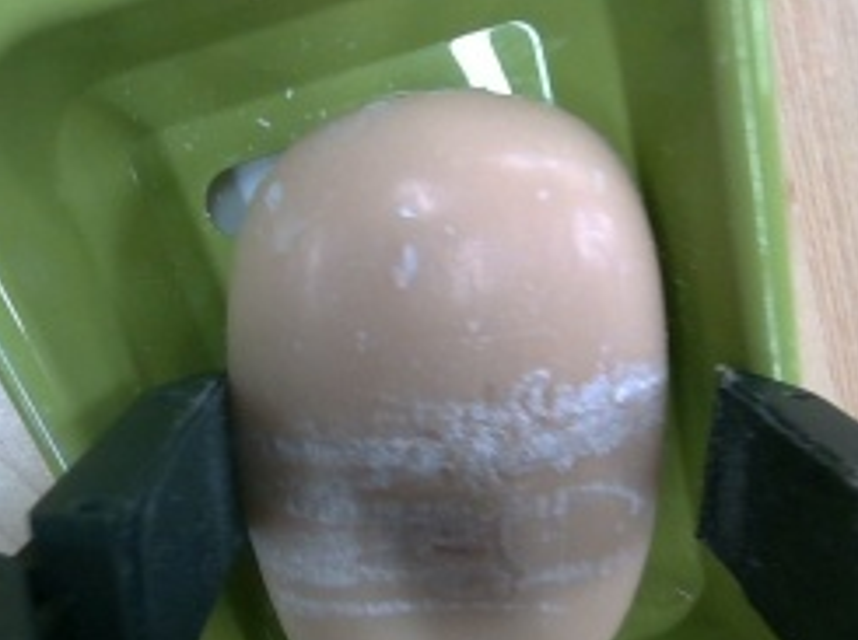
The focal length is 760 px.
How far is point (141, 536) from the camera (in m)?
0.066
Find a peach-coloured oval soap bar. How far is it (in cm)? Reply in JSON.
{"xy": [450, 344], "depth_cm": 7.6}
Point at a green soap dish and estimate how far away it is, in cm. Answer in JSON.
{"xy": [99, 92], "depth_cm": 9.6}
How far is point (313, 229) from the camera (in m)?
0.077
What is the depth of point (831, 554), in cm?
7.4
